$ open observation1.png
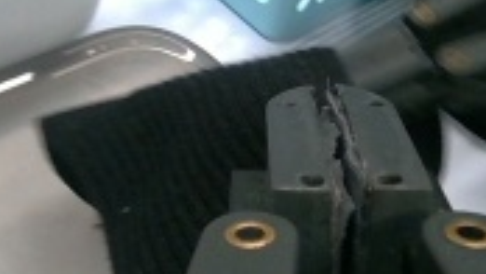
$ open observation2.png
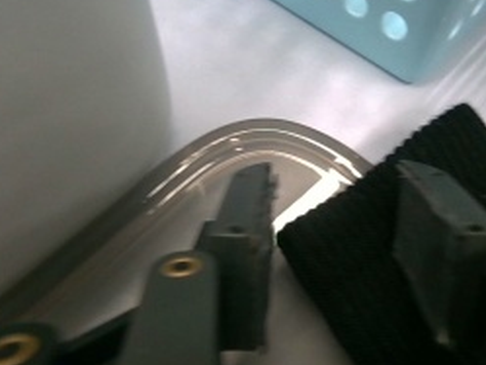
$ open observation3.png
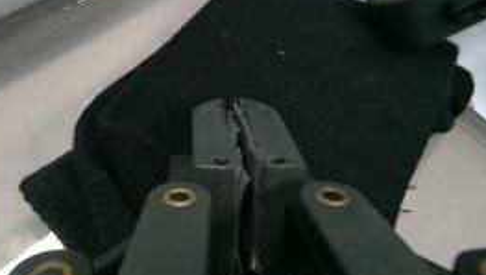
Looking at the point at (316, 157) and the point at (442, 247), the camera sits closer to the point at (316, 157).
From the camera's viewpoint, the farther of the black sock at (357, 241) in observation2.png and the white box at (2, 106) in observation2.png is the black sock.
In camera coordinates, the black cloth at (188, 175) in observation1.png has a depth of 0.160 metres.
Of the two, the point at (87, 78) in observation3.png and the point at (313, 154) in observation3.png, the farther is the point at (87, 78) in observation3.png.
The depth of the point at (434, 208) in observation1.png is 0.079 metres.
